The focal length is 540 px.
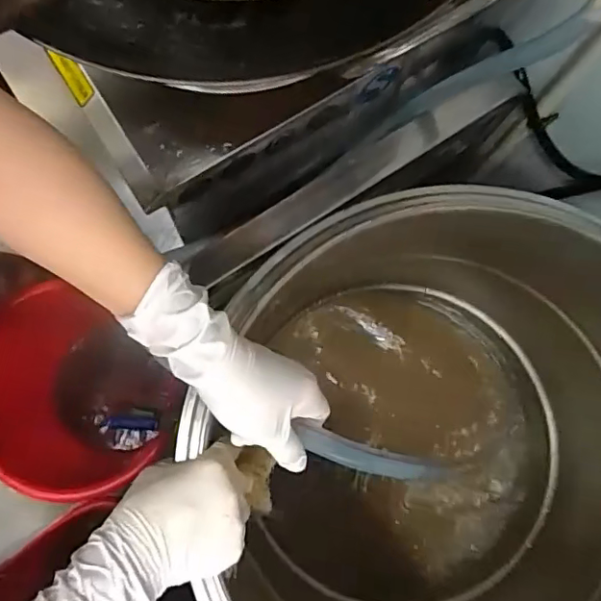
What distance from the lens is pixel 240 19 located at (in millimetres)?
477

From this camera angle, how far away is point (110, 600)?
316mm

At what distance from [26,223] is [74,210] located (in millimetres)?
27

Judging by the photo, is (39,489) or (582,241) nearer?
(582,241)

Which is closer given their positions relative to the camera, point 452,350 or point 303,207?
point 303,207

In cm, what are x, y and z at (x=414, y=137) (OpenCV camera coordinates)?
(11.1, -16.4, 55.6)

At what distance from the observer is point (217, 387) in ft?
1.131

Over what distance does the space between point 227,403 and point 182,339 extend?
5.4cm

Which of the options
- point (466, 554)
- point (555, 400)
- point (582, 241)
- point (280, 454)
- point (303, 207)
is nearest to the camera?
point (280, 454)

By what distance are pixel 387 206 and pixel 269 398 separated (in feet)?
0.613

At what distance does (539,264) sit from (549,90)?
20.0cm

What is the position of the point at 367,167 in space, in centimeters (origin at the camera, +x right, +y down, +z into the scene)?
(6.4, -13.4, 54.9)

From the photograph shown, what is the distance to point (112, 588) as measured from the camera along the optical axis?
318 mm

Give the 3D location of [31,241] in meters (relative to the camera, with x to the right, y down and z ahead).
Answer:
(-0.153, -0.033, 0.293)

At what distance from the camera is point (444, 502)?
0.773 metres

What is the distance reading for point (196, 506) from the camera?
1.182ft

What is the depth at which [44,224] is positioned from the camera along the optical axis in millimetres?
287

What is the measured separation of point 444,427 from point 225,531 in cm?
48.5

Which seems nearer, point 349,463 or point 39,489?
point 349,463

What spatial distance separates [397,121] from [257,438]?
369mm

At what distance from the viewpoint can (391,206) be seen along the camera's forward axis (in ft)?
1.443

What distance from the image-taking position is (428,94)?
1.770ft

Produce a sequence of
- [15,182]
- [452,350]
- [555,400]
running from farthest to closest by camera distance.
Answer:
[452,350] → [555,400] → [15,182]
